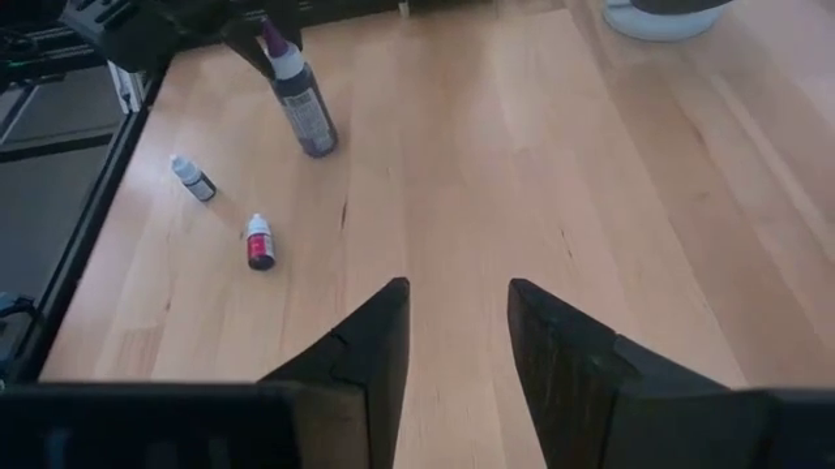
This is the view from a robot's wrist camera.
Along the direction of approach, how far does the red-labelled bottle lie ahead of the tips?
approx. 8.1 in
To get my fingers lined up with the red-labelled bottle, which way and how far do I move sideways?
5.2 in to the left
